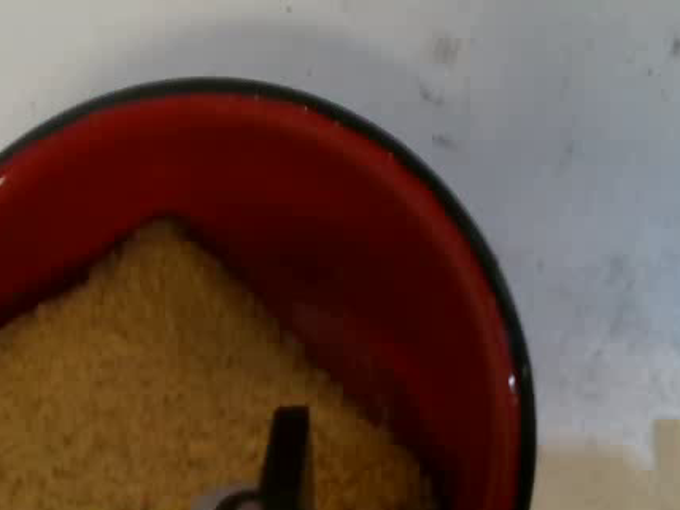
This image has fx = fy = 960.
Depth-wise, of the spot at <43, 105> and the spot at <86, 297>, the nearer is the spot at <86, 297>.
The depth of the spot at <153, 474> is 210 mm.
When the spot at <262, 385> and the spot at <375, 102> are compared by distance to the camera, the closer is the spot at <262, 385>.
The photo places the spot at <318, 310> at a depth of 254 mm.
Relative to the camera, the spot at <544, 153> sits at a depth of 253 mm.
